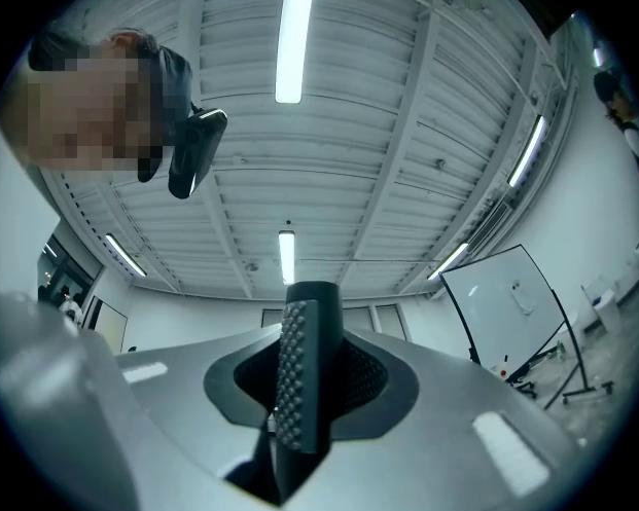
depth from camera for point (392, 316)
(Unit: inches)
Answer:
~148.9 in
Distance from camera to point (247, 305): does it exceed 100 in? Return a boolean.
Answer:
True
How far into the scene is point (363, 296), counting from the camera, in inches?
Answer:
~145.3 in
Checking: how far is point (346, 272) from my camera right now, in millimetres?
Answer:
~2779 mm
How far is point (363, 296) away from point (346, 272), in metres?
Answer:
~1.294 m
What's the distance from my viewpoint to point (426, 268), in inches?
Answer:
~117.3 in
